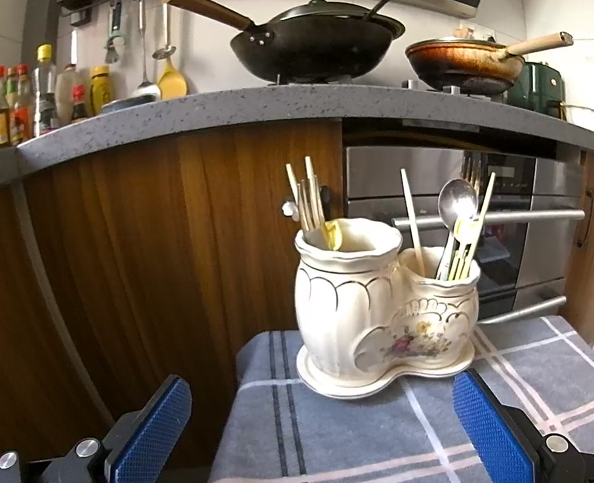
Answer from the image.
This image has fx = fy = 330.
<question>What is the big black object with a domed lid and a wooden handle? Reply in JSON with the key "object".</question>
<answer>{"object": "wok"}</answer>
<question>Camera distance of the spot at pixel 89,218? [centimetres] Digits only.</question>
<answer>39.1</answer>
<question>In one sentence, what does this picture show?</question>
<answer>It shows a kitchen seen from a robot gripper, with a decorated ceramic pot of cutlery on a cloth-covered surface in front of a counter with pans and bottles.</answer>
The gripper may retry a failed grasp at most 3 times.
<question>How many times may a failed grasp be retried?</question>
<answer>A failed grasp may be retried at most 3 times.</answer>
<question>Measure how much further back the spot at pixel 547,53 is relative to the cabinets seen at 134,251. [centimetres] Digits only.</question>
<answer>43.9</answer>
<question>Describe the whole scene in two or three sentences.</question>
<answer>A cream ceramic utensil holder with a floral design stands on a grey checked cloth, holding chopsticks, forks and a spoon. Behind it is a kitchen with wooden cabinet fronts, a built-in steel appliance and a grey speckled countertop with pans and bottles on it. Two blue-padded gripper fingers show at the bottom of the view.</answer>
